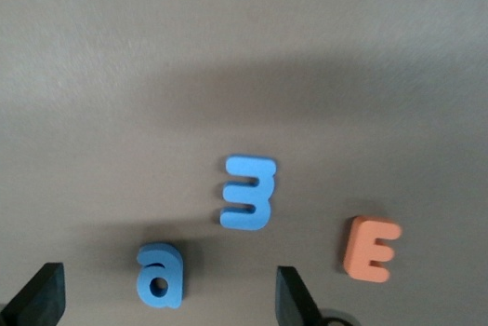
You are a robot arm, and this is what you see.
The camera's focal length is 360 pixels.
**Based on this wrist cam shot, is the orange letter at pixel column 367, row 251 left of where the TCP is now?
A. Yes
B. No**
B

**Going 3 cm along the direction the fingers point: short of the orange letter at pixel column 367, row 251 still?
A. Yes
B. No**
B

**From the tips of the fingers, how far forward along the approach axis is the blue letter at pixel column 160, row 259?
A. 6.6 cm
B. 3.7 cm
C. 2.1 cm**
C

